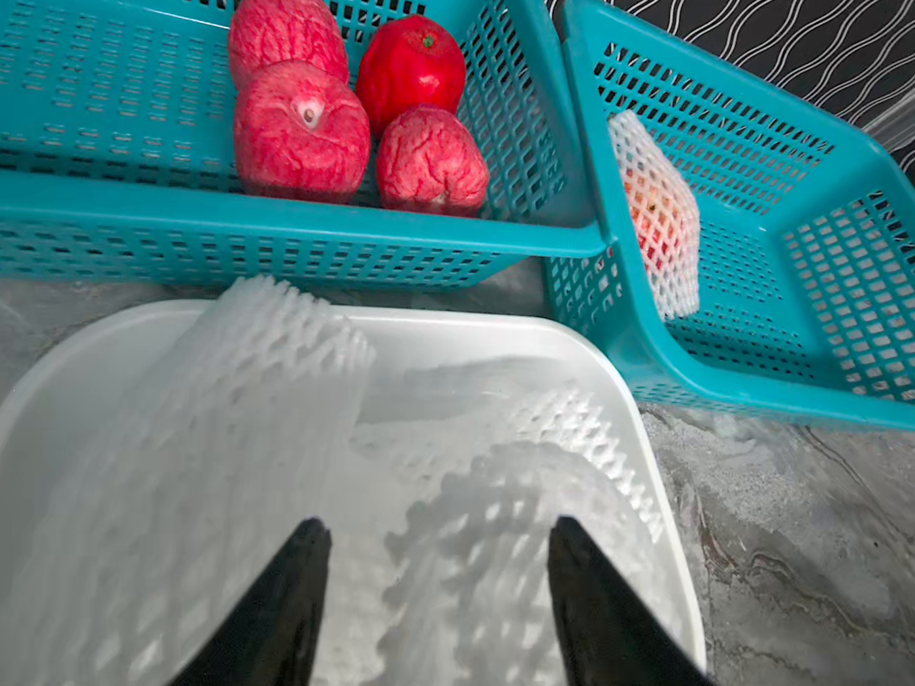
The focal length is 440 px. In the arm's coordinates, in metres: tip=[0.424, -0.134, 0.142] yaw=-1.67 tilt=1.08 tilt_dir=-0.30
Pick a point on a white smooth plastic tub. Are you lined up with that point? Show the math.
White smooth plastic tub: pixel (80, 378)
Where the gripper would land if it went straight down: (341, 574)
Error right in the image ~ -0.103 m
Error up in the image ~ 0.049 m
Image right, in the arm's axes = (cos(yaw), sin(yaw)) = (cos(-1.67), sin(-1.67)) = (-0.099, -0.995)
Image up, in the arm's axes = (-sin(yaw), cos(yaw)) = (0.995, -0.099)
Move = error right * image right + error up * image up = -0.103 * (-0.099, -0.995) + 0.049 * (0.995, -0.099) = (0.059, 0.098) m
Target = tip + move = (0.424, -0.134) + (0.059, 0.098) = (0.483, -0.036) m
Distance to move = sqrt(0.059**2 + 0.098**2) = 0.114 m
Lined up (within 0.02 m)? 0.114 >= 0.02, so no
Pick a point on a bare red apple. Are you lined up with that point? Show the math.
Bare red apple: pixel (302, 125)
Where the gripper would land if it went straight down: (341, 574)
Error right in the image ~ -0.054 m
Error up in the image ~ 0.179 m
Image right, in the arm's axes = (cos(yaw), sin(yaw)) = (cos(-1.67), sin(-1.67)) = (-0.099, -0.995)
Image up, in the arm's axes = (-sin(yaw), cos(yaw)) = (0.995, -0.099)
Move = error right * image right + error up * image up = -0.054 * (-0.099, -0.995) + 0.179 * (0.995, -0.099) = (0.183, 0.036) m
Target = tip + move = (0.424, -0.134) + (0.183, 0.036) = (0.607, -0.098) m
Distance to move = sqrt(0.183**2 + 0.036**2) = 0.187 m
Lined up (within 0.02 m)? 0.187 >= 0.02, so no
